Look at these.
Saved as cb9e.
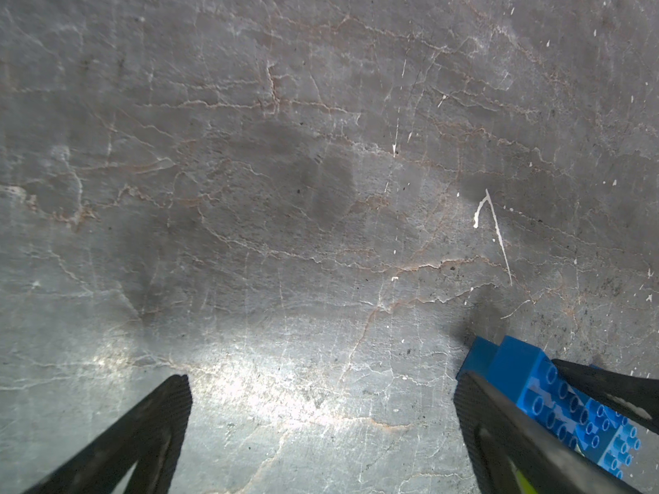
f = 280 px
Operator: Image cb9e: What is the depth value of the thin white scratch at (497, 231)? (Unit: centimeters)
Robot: ~19.0 cm.
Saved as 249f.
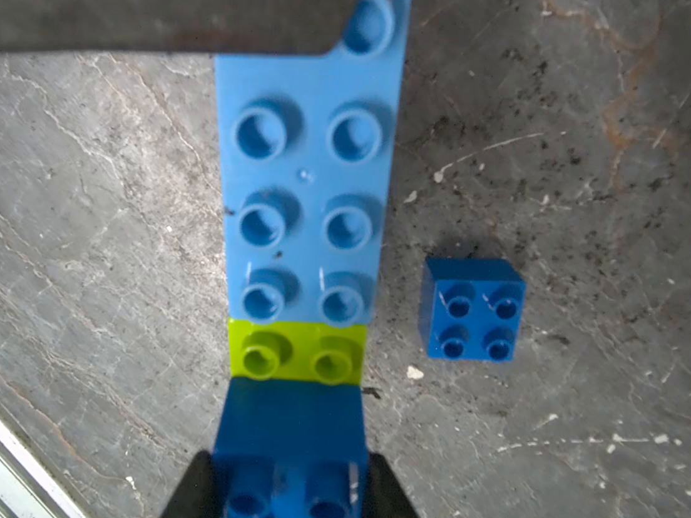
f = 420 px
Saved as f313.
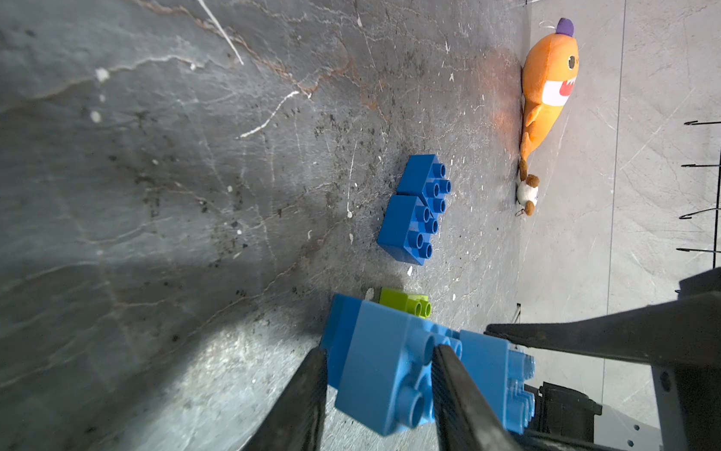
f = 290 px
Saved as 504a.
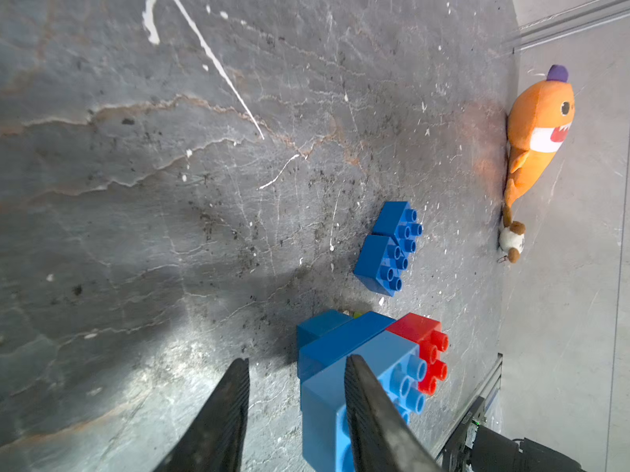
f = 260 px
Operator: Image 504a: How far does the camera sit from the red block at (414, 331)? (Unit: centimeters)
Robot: ~15.3 cm.
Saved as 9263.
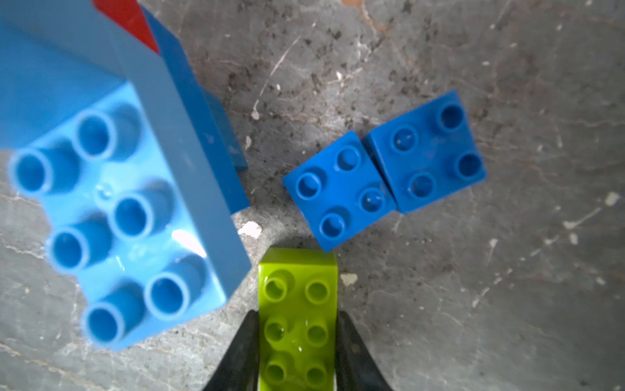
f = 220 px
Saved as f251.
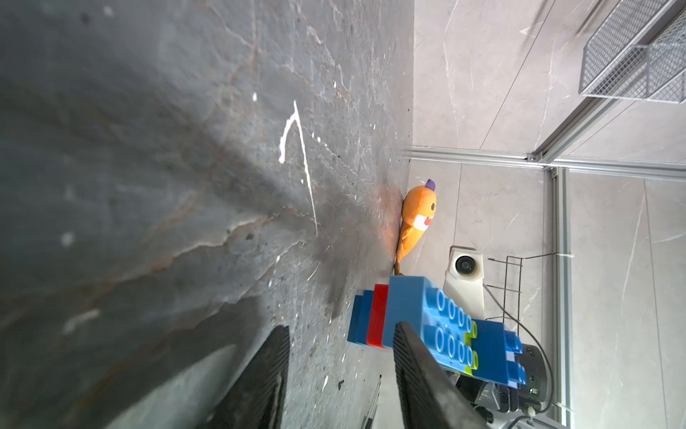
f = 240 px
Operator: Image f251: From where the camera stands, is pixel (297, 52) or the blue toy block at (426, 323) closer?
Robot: Pixel (297, 52).
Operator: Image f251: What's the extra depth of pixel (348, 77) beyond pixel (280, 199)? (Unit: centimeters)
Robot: ~5.6 cm.
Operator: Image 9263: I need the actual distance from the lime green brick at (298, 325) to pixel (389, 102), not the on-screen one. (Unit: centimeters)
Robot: ~9.4 cm.
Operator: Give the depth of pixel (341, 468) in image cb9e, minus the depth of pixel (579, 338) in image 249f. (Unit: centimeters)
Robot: -2.9 cm.
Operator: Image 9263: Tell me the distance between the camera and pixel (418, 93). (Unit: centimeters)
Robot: ~9.3 cm.
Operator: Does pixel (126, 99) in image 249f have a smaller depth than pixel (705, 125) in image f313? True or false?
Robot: True.
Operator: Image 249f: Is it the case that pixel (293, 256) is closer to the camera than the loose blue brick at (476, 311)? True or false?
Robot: True.
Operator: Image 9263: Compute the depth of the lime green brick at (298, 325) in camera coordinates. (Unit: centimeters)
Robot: ~8.6 cm.
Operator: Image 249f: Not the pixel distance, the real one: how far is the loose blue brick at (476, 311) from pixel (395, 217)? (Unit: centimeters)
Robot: ~4.3 cm.
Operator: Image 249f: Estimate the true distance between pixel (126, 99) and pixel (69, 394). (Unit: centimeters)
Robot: ~14.1 cm.
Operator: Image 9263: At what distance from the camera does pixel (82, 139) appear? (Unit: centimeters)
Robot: ~4.4 cm.
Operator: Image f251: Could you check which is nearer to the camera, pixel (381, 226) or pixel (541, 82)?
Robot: Pixel (381, 226).
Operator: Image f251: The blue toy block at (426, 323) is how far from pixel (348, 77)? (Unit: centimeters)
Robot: ~14.8 cm.
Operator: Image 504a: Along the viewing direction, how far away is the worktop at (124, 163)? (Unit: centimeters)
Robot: ~8.7 cm.
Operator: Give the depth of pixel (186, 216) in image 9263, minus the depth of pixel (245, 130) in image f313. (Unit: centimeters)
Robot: -5.5 cm.
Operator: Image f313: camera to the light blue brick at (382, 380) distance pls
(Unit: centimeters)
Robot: ~9.2 cm.
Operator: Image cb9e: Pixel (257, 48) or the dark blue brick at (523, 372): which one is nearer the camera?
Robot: Pixel (257, 48).
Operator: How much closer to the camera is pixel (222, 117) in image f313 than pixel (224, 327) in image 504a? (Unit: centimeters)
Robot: 2.7 cm.
